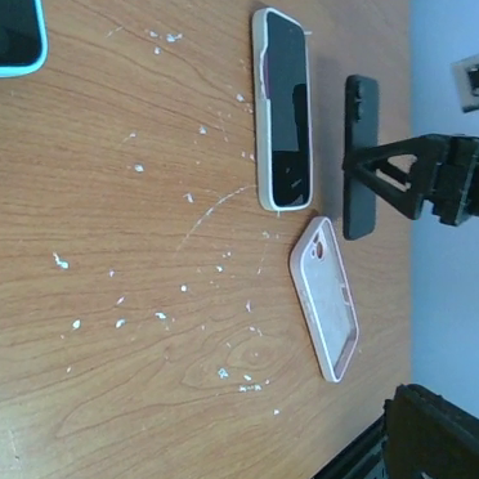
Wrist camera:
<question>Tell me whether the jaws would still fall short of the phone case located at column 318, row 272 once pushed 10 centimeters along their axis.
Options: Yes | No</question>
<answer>Yes</answer>
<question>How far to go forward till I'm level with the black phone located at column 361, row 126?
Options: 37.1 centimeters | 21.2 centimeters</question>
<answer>37.1 centimeters</answer>
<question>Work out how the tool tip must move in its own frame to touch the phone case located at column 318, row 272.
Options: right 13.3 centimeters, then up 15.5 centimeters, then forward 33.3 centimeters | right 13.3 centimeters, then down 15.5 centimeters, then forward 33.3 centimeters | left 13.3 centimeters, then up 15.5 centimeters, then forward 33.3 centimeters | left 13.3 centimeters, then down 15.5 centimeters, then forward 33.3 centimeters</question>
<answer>right 13.3 centimeters, then down 15.5 centimeters, then forward 33.3 centimeters</answer>
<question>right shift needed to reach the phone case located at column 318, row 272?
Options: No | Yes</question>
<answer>Yes</answer>
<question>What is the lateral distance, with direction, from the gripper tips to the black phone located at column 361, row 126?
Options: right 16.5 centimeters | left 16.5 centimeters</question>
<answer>right 16.5 centimeters</answer>
